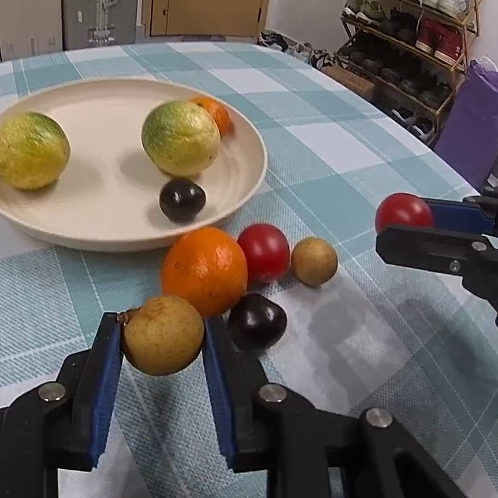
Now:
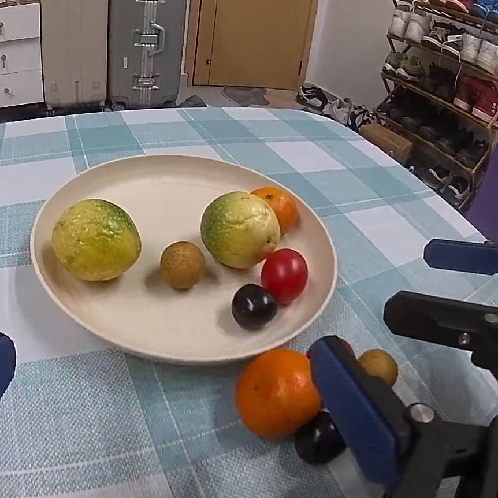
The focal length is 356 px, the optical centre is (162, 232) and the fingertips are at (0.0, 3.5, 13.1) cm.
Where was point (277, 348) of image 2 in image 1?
[200, 229]
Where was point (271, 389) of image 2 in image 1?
[191, 264]
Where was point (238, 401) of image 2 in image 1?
[162, 280]
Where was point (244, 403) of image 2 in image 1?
[166, 280]
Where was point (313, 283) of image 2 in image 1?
[241, 176]
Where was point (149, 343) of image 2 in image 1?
[78, 233]
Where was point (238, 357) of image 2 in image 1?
[161, 237]
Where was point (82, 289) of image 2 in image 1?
[18, 197]
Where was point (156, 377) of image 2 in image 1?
[86, 269]
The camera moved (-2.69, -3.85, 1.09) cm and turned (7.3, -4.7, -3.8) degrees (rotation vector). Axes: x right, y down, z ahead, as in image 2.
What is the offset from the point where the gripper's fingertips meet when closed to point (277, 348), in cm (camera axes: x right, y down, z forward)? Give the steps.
In image 1: (200, 229)
Lens distortion: too large to triangulate
Depth by eye ≈ 18.1 cm
Right of the camera ≈ 6.3 cm
Down from the camera ≈ 6.4 cm
Offset = (right, down, depth) - fingertips = (6.3, 6.4, 18.1) - (0.0, 3.5, 13.1) = (6.3, 2.9, 5.0) cm
Between the fingers? no
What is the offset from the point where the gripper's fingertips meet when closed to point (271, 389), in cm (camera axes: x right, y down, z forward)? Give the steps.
In image 1: (191, 264)
Lens distortion: too large to triangulate
Depth by eye ≈ 15.6 cm
Right of the camera ≈ 5.3 cm
Down from the camera ≈ 7.6 cm
Offset = (right, down, depth) - fingertips = (5.3, 7.6, 15.6) - (0.0, 3.5, 13.1) = (5.3, 4.1, 2.5) cm
Between the fingers? no
